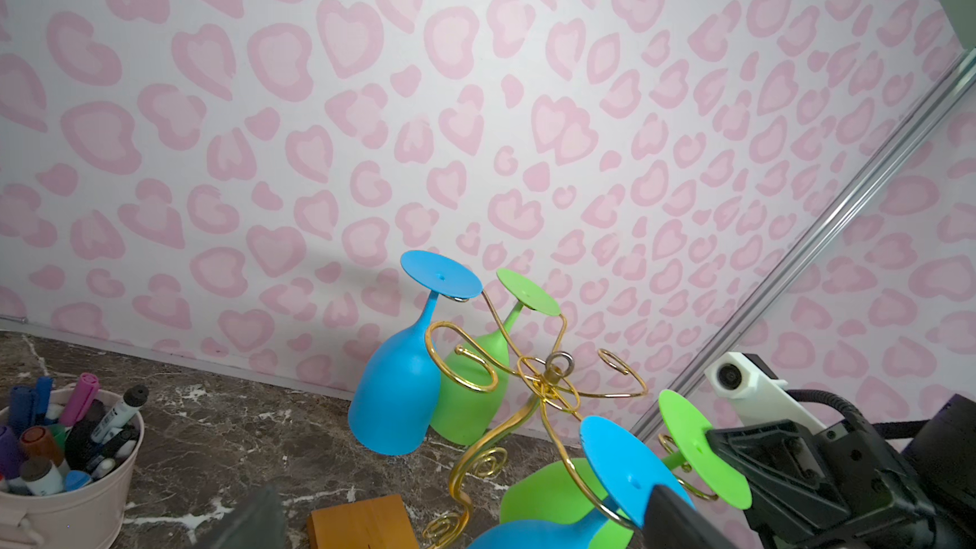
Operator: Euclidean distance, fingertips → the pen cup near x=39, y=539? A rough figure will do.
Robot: roughly 0.37m
